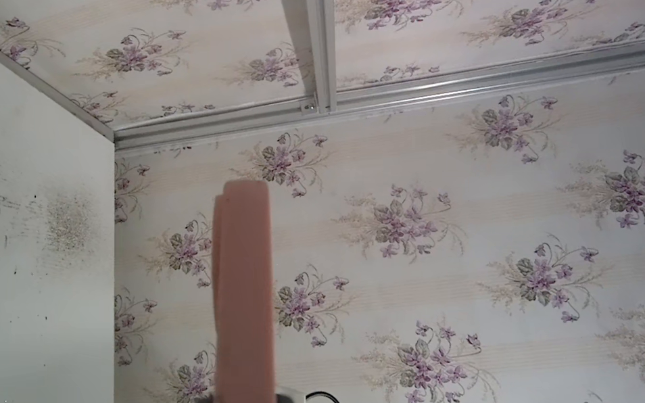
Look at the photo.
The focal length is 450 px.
Q1. What depth does the camera see the spot at x=121, y=95 at?
A1. ~69.7 centimetres

Q2. Need the farther of the spot at x=534, y=320 and the spot at x=174, y=9 from the camera.
A2. the spot at x=534, y=320

Q3. What's the distance to the spot at x=167, y=230 from the camera position?
A3. ~81.4 centimetres

Q4. Depth to the spot at x=145, y=159, please.
A4. ~83.5 centimetres

Q5. Along the viewing direction, how far away is the spot at x=262, y=133?
A5. ~83.9 centimetres

